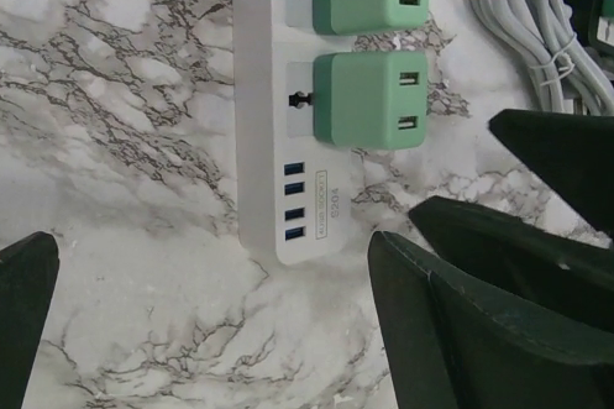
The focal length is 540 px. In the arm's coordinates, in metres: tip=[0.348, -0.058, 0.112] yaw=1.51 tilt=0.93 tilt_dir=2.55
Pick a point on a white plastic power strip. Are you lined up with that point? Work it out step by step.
White plastic power strip: pixel (292, 169)
Where the gripper would land if lowered vertically: (92, 198)
Gap right in the picture: about 0.084 m
Gap up in the picture: about 0.010 m
Picture right, in the arm's axes = (cos(yaw), sin(yaw)) = (cos(1.51), sin(1.51)) = (0.061, 0.998)
Picture up, in the arm's axes = (-sin(yaw), cos(yaw)) = (-0.998, 0.061)
Move = gap right * picture right + gap up * picture up = 0.084 * (0.061, 0.998) + 0.010 * (-0.998, 0.061) = (-0.005, 0.084) m
New position = tip + move = (0.348, -0.058) + (-0.005, 0.084) = (0.343, 0.026) m
Length of the move = sqrt((-0.005)^2 + 0.084^2) = 0.084 m
Lined up (within 0.02 m)? 0.084 >= 0.02, so no
